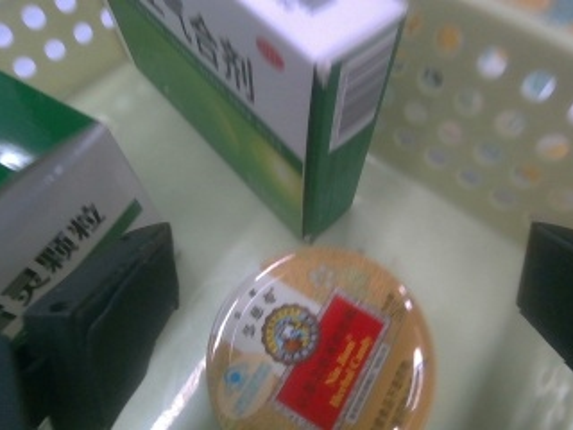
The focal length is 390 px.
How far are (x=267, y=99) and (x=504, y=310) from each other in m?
0.123

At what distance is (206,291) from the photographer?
0.152 meters

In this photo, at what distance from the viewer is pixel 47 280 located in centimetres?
10.0

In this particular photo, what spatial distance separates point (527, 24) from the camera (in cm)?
10.5

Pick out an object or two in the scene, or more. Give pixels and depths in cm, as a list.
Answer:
- taller green-and-white box [269, 81]: 9.9 cm
- perforated basket wall [555, 115]: 11.4 cm
- green box [9, 169]: 8.3 cm
- round orange tin [323, 350]: 11.8 cm

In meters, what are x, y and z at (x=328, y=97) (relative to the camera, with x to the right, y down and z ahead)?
(0.010, -0.027, 0.090)

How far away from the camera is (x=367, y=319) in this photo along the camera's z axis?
12.3cm

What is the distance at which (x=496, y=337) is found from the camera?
0.474 feet

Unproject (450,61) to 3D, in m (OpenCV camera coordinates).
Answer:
(0.054, -0.050, 0.125)

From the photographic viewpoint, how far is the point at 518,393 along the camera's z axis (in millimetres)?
136

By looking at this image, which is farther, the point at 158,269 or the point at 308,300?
the point at 308,300

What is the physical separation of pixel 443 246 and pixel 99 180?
131 millimetres

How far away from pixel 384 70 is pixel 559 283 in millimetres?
64

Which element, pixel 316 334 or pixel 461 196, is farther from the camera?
pixel 461 196

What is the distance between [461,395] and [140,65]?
0.199m

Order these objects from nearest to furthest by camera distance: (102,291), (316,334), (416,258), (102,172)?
(102,291) < (102,172) < (316,334) < (416,258)

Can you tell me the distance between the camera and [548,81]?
0.109m

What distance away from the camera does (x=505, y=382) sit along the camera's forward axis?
0.138m
